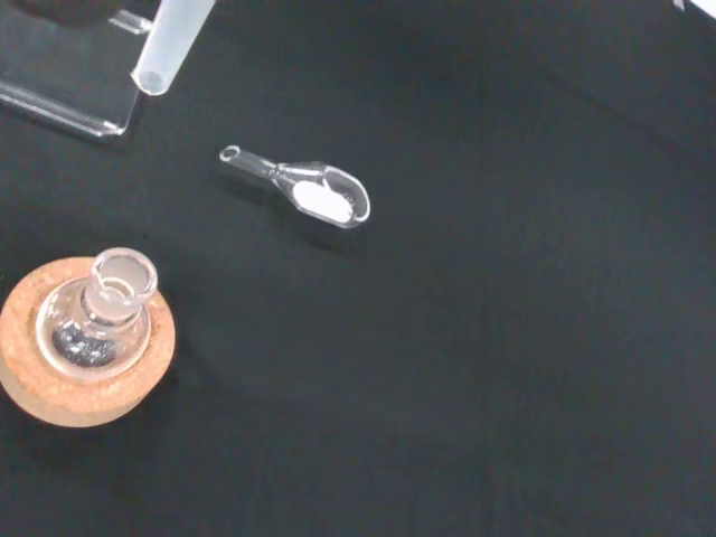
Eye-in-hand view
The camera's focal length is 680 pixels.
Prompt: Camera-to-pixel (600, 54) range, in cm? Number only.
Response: 76.8

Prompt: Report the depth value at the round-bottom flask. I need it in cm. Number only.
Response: 29.8

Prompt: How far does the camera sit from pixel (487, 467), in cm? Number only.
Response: 44.8

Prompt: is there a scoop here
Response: yes

